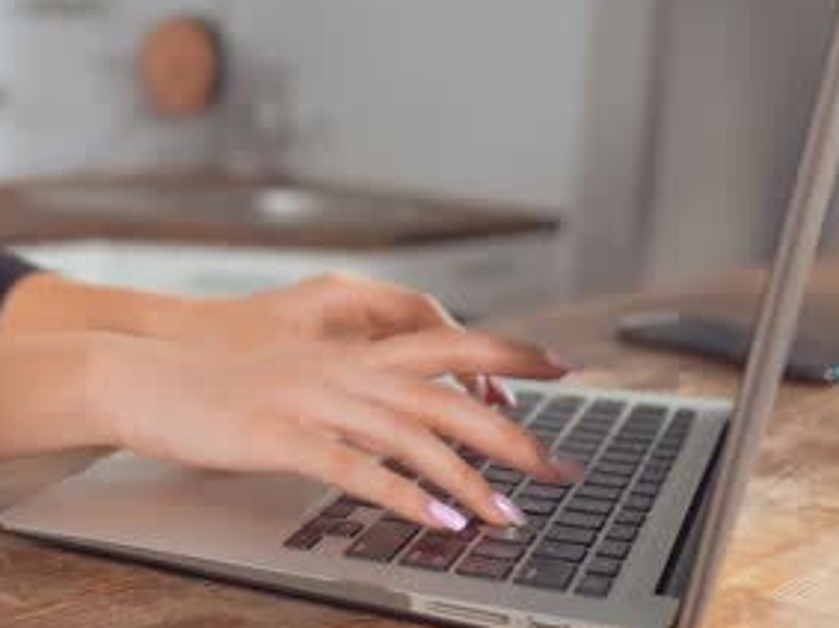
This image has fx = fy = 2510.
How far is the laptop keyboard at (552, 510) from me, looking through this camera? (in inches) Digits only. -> 36.5
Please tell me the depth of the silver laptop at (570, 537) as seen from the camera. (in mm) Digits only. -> 901
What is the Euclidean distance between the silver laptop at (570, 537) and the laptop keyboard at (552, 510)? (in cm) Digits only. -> 2.6
